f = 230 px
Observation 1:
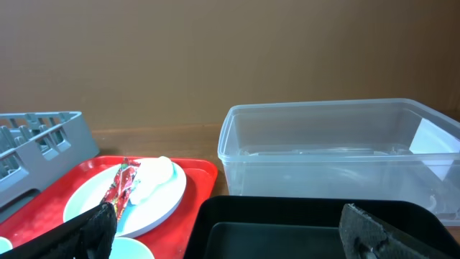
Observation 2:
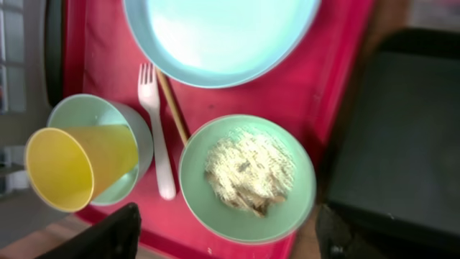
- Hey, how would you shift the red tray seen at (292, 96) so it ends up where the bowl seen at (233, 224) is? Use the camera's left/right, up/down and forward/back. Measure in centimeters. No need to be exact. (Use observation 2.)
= left: 6, down: 12, forward: 0
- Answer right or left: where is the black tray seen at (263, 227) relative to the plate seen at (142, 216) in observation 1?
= right
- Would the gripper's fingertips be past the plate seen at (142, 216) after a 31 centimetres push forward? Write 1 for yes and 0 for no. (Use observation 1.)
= 1
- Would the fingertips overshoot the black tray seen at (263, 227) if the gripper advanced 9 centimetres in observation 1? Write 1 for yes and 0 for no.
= 0
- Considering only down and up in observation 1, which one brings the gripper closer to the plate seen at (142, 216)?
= down
